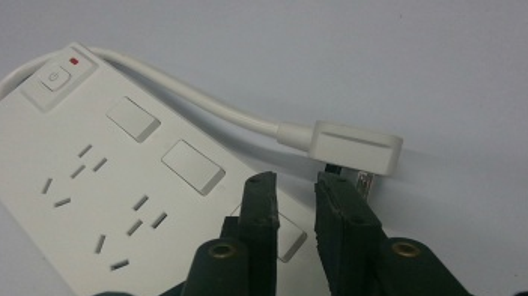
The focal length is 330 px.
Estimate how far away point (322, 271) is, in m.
0.108
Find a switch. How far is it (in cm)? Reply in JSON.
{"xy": [188, 163], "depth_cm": 14.4}
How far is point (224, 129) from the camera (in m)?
0.179
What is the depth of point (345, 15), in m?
0.199
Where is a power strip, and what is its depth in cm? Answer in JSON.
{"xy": [113, 181], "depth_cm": 14.8}
